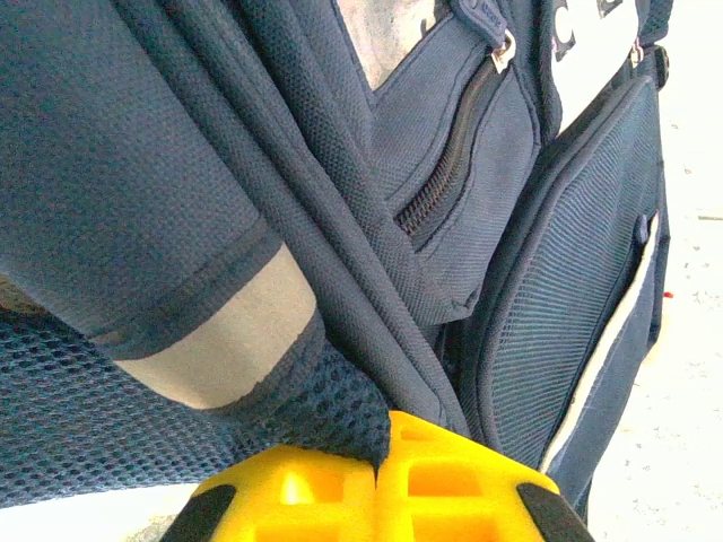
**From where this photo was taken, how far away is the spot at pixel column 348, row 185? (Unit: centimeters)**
9.4 cm

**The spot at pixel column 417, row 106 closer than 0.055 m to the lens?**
no

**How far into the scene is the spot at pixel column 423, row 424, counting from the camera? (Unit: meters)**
0.082 m

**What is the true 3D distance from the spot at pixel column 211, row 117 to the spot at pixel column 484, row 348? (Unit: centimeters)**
11.6 cm

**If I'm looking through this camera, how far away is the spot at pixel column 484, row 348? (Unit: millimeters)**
152 mm

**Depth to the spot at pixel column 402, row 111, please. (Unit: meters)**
0.120 m

